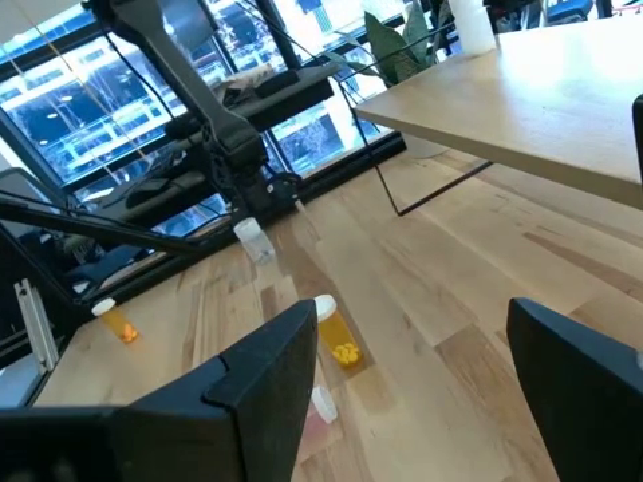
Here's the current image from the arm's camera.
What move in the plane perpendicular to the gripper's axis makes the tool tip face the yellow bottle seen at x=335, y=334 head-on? Left 0.045 m, down 0.132 m
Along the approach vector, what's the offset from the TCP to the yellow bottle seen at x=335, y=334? 0.199 m
